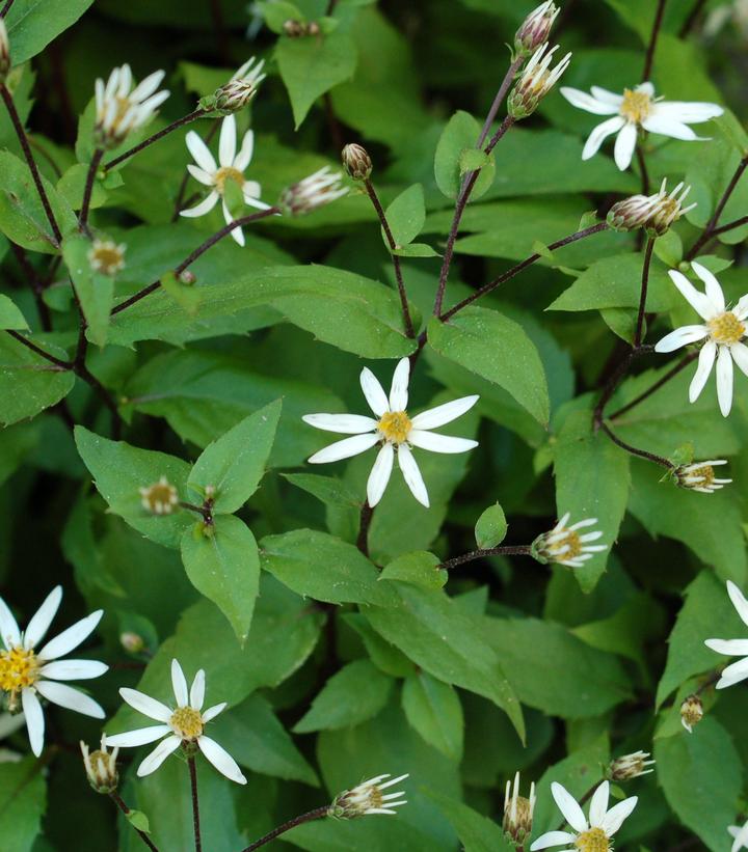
### Please tell me how long the white flower petal @ column 344, row 448 is. (in centimetres)
~1.2 cm

### Width of the white flower petal @ column 344, row 448 please. (in centimetres)
~0.3 cm

### What's the dark flower stem @ column 523, row 266's width, in centimetres?
~0.1 cm

### To pick up the green leaf @ column 324, row 568, how wide is it across, in centimetres?
~1.1 cm

### The green leaf @ column 324, row 568 — real length, in centimetres?
~2.4 cm

### How much length does the dark flower stem @ column 523, row 266 have, in centimetres?
~3.3 cm

### What's the spatial distance between the unopened flower bud @ column 368, row 799 and the dark flower stem @ column 523, row 266, in centimetres?
~9.3 cm

